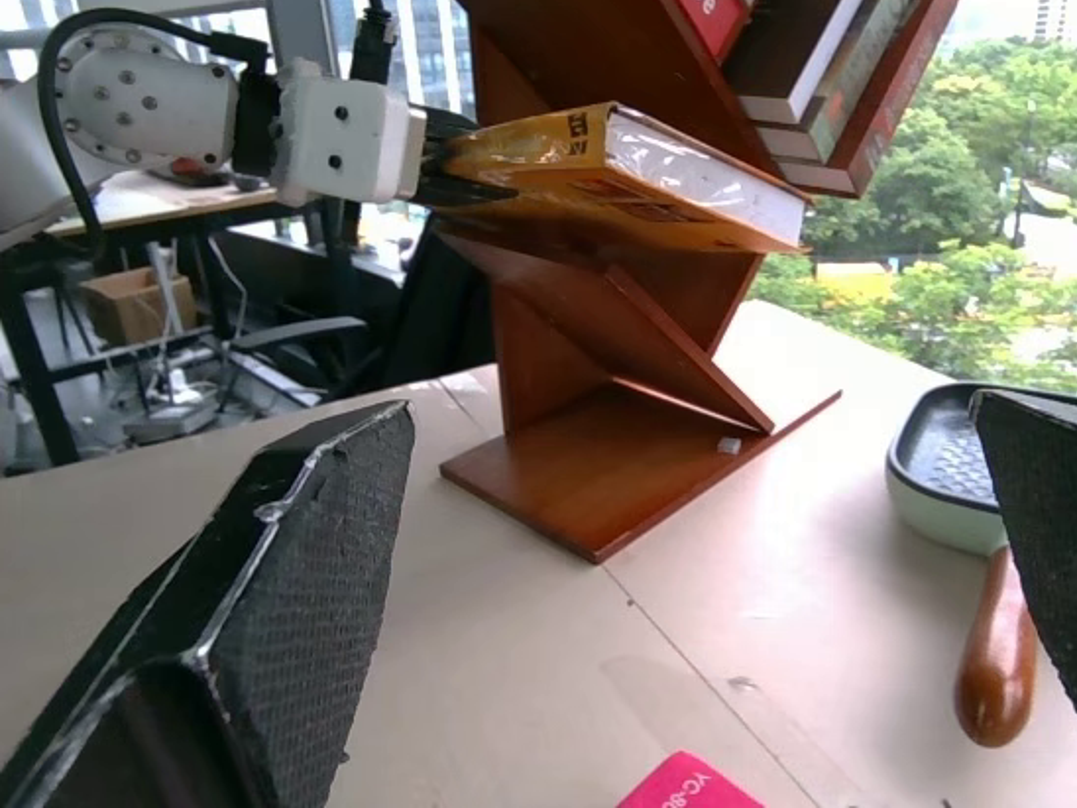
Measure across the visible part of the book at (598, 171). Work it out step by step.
Physical size ≈ 17.8 cm
Edges: (443, 159), (795, 188)
Apparent size = √((795 - 443)² + (188 - 159)²) = 353 px
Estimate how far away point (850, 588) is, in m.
0.396
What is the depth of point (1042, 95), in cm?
102.2
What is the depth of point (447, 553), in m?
0.456
